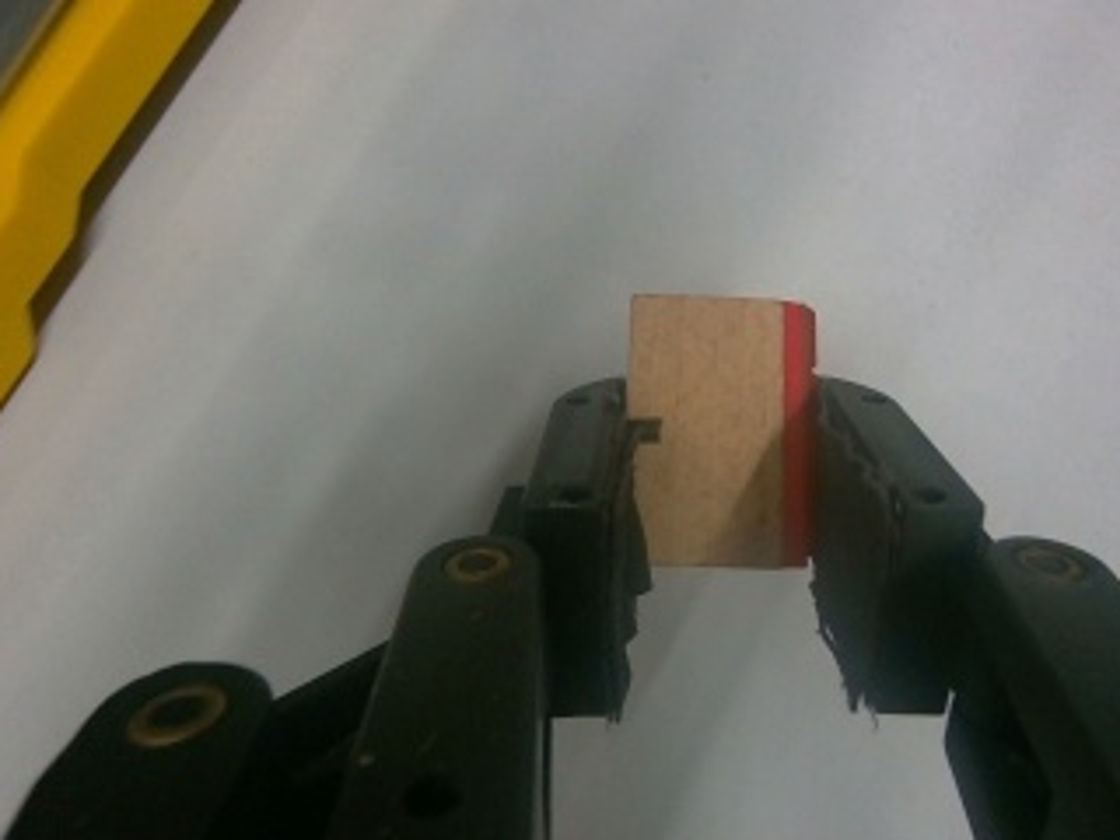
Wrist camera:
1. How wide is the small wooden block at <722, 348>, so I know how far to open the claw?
1.7 cm.
